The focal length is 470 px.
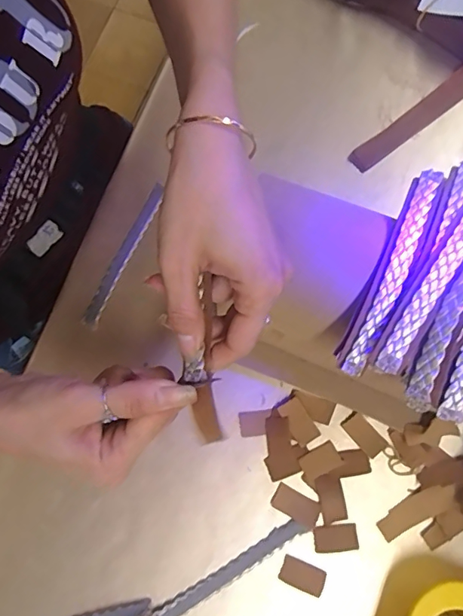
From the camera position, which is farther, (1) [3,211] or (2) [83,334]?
(2) [83,334]

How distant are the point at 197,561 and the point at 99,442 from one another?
16.5 cm

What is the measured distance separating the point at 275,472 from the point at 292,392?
0.213 feet

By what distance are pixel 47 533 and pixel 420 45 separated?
541mm

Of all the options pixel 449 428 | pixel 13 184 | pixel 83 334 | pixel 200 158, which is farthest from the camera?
pixel 83 334

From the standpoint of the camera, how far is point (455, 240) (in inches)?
10.77

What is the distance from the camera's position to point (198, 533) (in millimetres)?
370

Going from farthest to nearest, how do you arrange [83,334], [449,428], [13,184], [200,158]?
[83,334] → [449,428] → [13,184] → [200,158]

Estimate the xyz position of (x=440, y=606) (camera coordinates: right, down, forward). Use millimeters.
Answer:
(143, 205, 323)

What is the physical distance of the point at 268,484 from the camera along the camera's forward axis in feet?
1.234

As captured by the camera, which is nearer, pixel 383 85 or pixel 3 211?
pixel 3 211

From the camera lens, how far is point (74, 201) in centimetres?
42.9

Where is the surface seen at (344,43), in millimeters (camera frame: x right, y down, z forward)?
(107, -251, 446)

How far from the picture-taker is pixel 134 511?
37.6cm

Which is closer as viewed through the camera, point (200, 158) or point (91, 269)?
point (200, 158)

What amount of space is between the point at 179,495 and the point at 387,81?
40.8 centimetres

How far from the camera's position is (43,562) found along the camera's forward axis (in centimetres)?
37.4

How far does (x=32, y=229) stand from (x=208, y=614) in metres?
0.341

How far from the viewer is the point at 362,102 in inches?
16.99

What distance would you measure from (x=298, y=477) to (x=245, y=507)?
4.8 centimetres

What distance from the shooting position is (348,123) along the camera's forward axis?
16.88 inches

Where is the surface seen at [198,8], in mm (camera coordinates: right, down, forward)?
(-19, -177, 278)

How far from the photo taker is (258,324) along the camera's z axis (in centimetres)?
25.2
